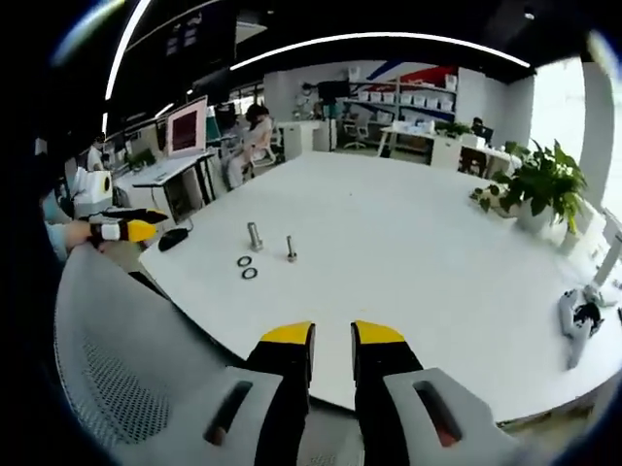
- camera-to-pixel (356, 298) distance: 0.345 m
- pixel (479, 307) camera depth: 0.291 m
- pixel (344, 405) vs pixel (371, 97) farther: pixel (371, 97)
- distance from camera to pixel (476, 298): 0.310 m
- measured distance pixel (356, 298) to pixel (476, 298): 0.249 m
- est. distance pixel (344, 405) to pixel (479, 307): 0.299 m
- spatial distance pixel (340, 77) to pixel (350, 64): 0.514 m
